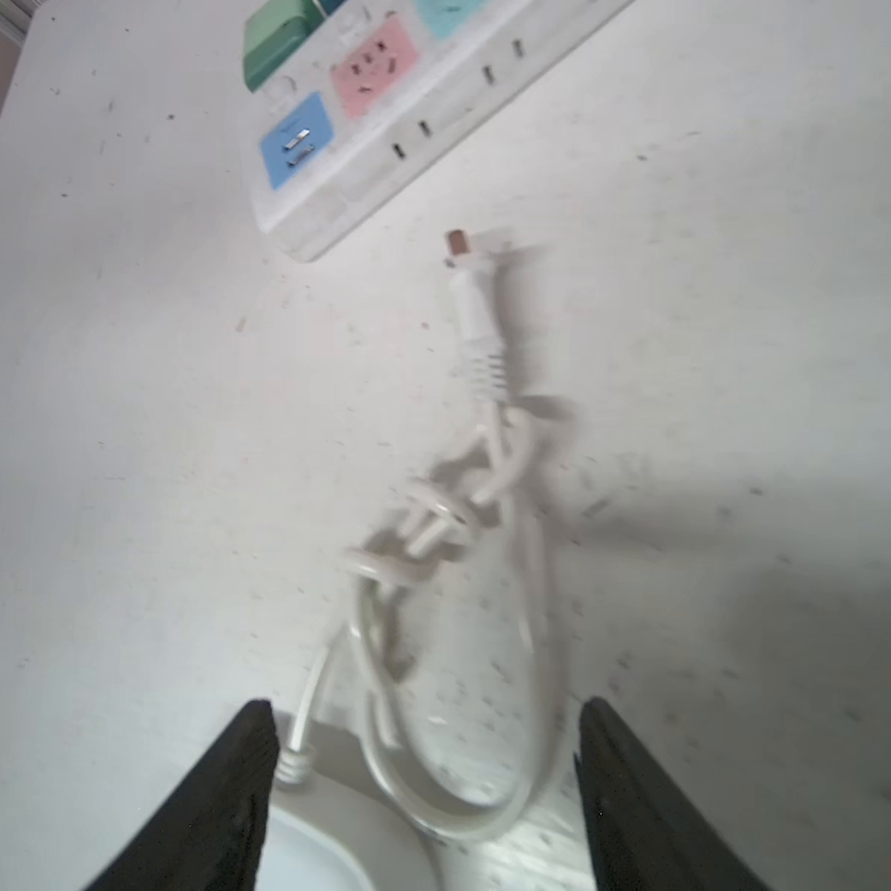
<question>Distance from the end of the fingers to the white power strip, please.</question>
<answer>approx. 206 millimetres</answer>
